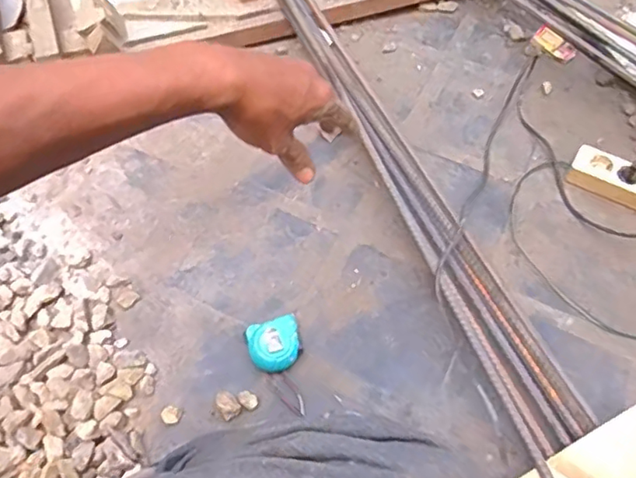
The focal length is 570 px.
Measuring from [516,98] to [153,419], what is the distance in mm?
794

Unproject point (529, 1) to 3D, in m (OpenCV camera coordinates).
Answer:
(0.416, -0.466, 1.126)

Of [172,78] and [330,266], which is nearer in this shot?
[172,78]

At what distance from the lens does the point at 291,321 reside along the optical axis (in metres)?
0.784

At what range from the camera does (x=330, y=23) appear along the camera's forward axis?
1.096 meters

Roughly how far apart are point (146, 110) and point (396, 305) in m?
0.563

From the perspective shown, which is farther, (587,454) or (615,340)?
(615,340)

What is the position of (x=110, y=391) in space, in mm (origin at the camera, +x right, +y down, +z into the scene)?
(-269, 198, 743)

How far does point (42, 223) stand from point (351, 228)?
1.588 feet

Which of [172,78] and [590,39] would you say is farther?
[590,39]

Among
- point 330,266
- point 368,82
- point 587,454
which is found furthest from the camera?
point 368,82

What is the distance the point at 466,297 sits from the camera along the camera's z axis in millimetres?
803

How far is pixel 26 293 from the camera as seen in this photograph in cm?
81.8

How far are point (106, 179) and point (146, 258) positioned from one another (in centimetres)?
17.2

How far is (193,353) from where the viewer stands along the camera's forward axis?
78.7cm

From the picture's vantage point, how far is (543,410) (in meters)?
0.723

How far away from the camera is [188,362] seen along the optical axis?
2.558ft

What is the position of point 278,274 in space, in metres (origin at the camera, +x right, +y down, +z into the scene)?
(-0.059, 0.053, 0.854)

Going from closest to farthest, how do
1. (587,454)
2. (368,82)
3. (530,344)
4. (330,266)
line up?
(587,454), (530,344), (330,266), (368,82)

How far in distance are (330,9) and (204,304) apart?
0.625 metres

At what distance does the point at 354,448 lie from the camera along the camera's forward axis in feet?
1.058

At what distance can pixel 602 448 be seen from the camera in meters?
0.675

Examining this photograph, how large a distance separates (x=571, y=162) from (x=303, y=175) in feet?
2.170
